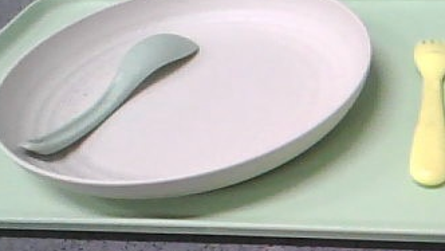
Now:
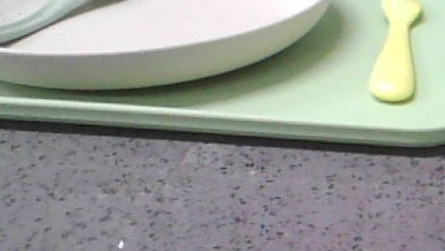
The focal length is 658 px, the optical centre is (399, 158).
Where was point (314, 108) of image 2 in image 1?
[361, 196]
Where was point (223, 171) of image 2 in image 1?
out of view
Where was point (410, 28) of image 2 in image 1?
[443, 83]
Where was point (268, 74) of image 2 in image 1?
[316, 154]
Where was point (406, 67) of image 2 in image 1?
[442, 141]
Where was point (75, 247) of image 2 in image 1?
out of view
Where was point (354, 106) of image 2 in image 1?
[397, 191]
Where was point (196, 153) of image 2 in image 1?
out of view
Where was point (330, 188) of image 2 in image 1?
out of view
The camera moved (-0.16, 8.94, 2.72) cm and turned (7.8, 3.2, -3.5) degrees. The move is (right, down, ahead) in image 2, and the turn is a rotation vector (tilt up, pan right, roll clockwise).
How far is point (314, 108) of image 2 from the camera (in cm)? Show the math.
Same point in image 1: (361, 196)
Lens distortion: small
Without the rotation = (361, 196) rotated by (-7.8, -3.2, 3.5) degrees = (318, 284)
Disparity in y = 284 − 108 = 176 px
Pixels from centre = 284 − 158 = 126 px
Depth = (focal length × move down − pixels from centre × move ahead) / disparity = (658 × 8.94 − 126 × 2.72) / 176 = (5882.52 − 342.72) / 176 = 5539.8 / 176 = 31.5 cm
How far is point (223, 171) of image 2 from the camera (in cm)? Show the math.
Same point in image 1: out of view, so can't triangulate
Estimated depth ≈ 27.1 cm
